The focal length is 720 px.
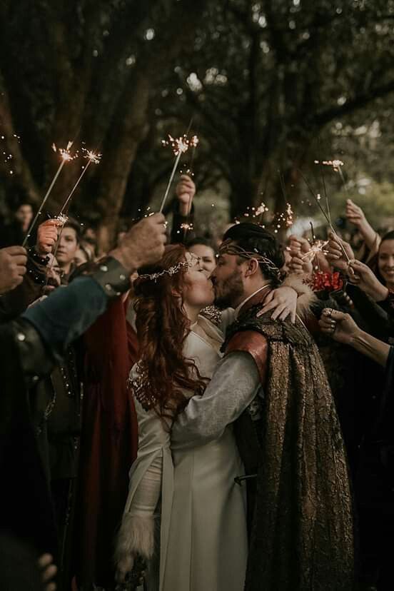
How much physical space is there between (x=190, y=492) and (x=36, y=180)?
773 cm

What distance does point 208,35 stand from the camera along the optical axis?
17.0 metres

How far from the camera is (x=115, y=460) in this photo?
154 inches

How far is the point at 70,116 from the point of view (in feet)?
33.6

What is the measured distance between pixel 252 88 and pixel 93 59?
21.7 ft

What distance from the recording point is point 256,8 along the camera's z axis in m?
15.9

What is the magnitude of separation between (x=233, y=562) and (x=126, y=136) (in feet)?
27.5

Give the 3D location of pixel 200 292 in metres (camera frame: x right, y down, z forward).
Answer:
(0.02, -0.02, 4.10)

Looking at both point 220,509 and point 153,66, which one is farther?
point 153,66

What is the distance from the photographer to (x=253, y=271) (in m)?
4.02

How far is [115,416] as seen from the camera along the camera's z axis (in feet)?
12.8

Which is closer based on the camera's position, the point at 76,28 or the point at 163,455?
the point at 163,455

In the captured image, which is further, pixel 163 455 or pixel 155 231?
pixel 163 455

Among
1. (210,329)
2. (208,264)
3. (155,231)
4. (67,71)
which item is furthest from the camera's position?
(67,71)

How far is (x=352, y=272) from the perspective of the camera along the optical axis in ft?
14.9

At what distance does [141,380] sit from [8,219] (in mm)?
5324

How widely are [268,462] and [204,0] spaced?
9160mm

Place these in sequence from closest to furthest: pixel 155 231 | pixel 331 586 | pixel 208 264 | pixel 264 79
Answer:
pixel 155 231 < pixel 331 586 < pixel 208 264 < pixel 264 79

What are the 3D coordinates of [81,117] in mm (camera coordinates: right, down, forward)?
(-1656, -2559, 10352)

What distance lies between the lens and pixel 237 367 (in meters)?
3.55

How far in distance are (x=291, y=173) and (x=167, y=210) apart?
26.2 feet

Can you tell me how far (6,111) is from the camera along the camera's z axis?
7520 millimetres

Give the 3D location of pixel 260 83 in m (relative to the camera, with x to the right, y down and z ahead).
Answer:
(1.48, -4.98, 16.91)
